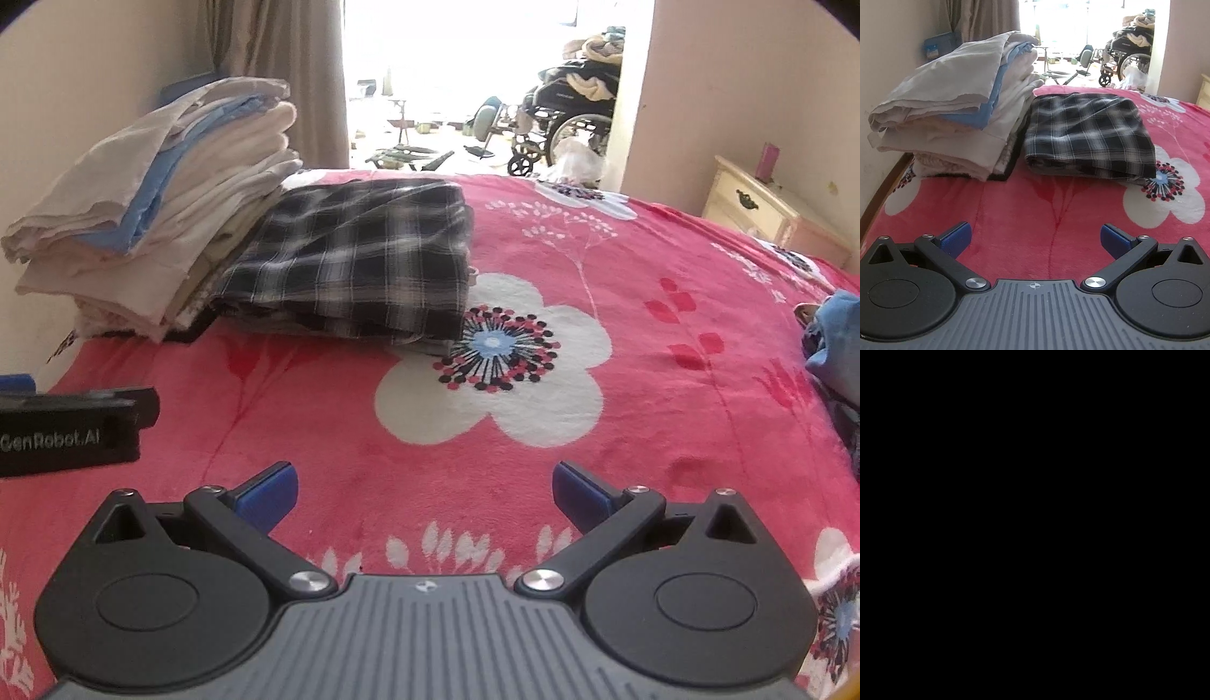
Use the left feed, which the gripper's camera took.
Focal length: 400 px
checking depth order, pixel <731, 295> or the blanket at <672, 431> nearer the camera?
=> the blanket at <672, 431>
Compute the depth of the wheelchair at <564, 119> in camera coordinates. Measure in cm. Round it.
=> 173 cm
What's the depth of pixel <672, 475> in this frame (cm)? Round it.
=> 28 cm
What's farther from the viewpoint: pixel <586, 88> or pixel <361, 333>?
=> pixel <586, 88>
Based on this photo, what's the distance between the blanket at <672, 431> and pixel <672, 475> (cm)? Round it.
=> 5 cm
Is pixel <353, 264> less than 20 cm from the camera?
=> no
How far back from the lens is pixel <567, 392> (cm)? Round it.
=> 34 cm
